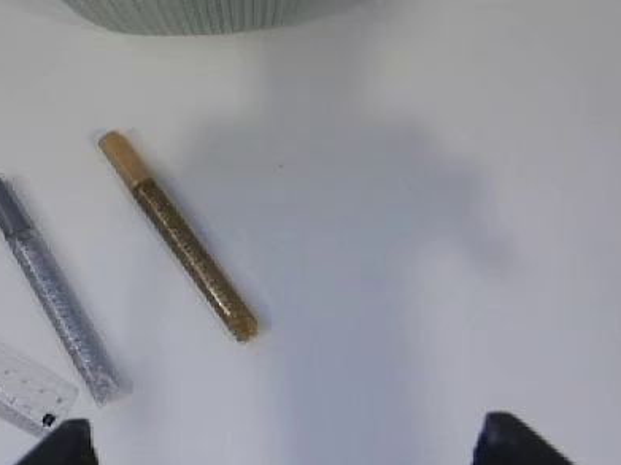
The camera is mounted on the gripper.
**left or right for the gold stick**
left

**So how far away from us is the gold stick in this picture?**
roughly 39.7 centimeters

